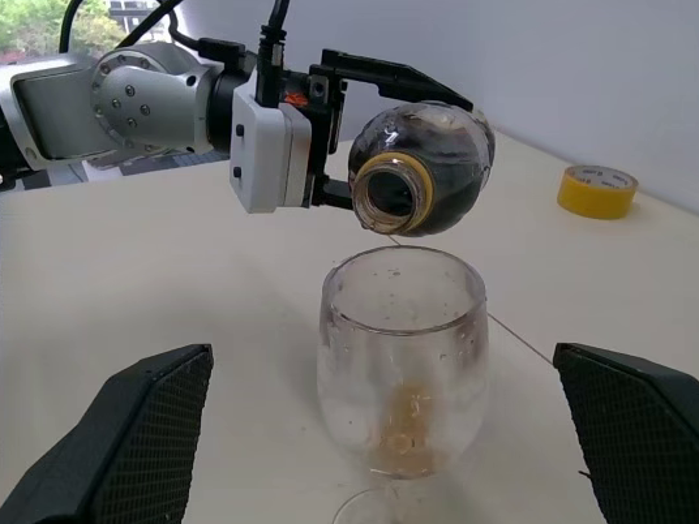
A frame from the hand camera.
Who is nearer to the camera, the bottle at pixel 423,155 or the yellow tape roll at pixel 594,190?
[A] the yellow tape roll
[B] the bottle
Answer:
B
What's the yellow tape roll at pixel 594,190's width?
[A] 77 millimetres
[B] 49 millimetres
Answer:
A
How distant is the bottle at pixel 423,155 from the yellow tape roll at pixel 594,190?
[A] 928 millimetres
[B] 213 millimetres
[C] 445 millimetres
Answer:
C
